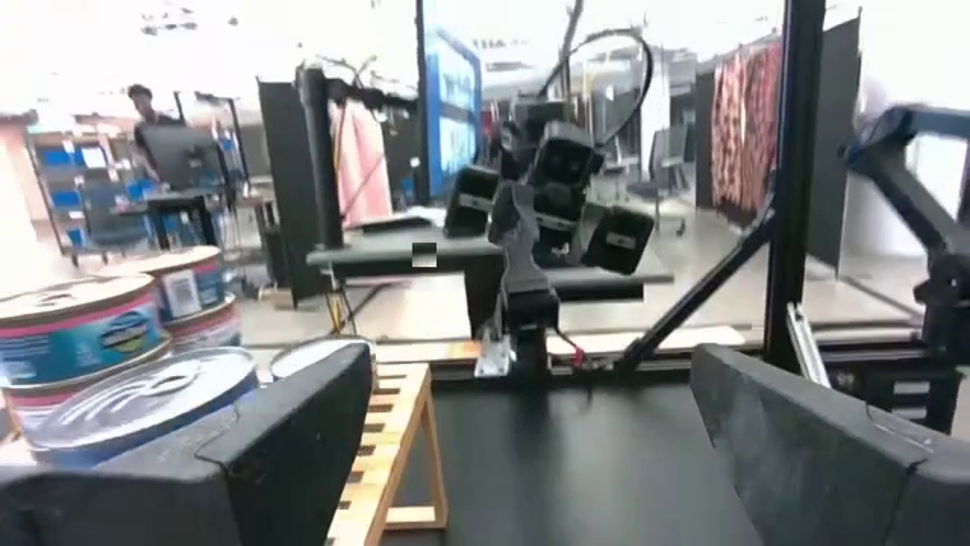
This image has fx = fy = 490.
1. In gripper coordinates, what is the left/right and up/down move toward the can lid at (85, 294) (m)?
0.253 metres to the left / 0.054 metres down
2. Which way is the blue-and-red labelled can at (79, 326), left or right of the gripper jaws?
Left
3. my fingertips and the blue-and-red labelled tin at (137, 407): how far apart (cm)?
19.2 centimetres
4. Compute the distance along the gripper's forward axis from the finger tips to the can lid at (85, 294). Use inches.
6.8 inches
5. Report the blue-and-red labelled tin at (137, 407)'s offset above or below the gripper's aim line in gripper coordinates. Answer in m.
0.068 metres down
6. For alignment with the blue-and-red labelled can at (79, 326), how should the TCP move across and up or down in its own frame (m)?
0.236 metres to the left / 0.061 metres down
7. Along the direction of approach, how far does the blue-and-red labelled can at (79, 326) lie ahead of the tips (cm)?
14.5 centimetres
